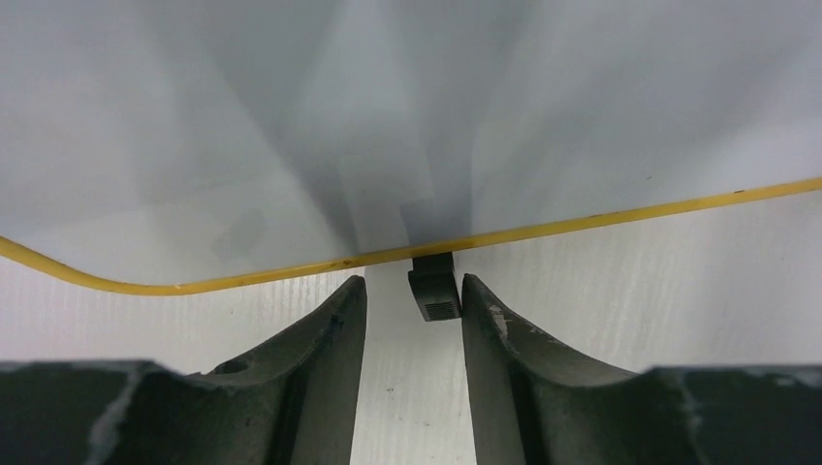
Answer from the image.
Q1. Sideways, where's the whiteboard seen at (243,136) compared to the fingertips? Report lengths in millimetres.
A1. left by 54mm

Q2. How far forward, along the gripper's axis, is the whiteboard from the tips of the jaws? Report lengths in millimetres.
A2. 30mm

